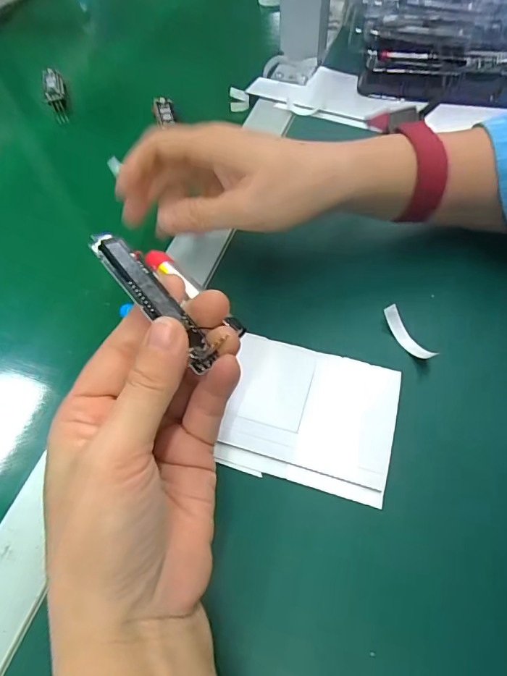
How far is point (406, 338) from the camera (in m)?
0.259
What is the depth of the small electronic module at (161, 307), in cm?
17.2
